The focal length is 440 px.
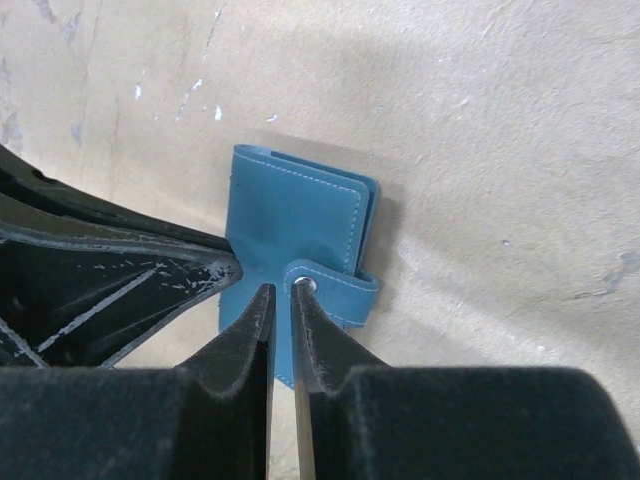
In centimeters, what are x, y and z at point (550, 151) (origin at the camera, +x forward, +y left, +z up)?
(14.8, -7.5, 2.9)

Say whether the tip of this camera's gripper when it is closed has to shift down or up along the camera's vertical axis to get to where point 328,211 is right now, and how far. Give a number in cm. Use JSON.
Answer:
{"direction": "up", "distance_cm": 2.9}

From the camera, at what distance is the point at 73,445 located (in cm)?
2.9

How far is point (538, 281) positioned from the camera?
6.22 inches

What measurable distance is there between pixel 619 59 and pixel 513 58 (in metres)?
0.03

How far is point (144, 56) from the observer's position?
0.25m

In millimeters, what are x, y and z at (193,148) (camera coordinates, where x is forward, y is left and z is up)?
(243, 72, 52)

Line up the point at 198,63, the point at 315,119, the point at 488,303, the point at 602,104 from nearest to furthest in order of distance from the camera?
1. the point at 602,104
2. the point at 488,303
3. the point at 315,119
4. the point at 198,63

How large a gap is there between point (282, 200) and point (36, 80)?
0.898 ft

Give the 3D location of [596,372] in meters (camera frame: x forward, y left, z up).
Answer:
(0.154, -0.094, -0.045)

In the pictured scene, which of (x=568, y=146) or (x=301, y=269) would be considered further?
(x=301, y=269)

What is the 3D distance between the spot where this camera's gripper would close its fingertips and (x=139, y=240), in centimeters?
5.5

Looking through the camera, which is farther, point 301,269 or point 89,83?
point 89,83

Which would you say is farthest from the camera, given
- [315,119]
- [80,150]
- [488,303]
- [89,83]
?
[80,150]

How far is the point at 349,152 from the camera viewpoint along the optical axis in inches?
7.44

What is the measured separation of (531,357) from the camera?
16.5 centimetres

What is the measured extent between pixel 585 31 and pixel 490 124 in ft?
0.12

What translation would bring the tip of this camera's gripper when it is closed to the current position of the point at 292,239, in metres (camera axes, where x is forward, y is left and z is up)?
(0.041, -0.001, 0.018)

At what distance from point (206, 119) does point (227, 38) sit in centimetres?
4.2

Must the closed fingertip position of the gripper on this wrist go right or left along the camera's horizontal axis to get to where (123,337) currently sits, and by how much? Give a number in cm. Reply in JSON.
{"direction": "left", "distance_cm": 6.4}

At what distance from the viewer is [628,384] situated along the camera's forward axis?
0.15 m

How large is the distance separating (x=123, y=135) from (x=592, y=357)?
0.28 m

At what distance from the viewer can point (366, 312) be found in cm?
18.2

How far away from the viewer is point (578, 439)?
3.2 cm

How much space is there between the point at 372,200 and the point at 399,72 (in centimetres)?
5.0

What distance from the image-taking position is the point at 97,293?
0.15 meters

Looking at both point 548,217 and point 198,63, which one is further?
point 198,63
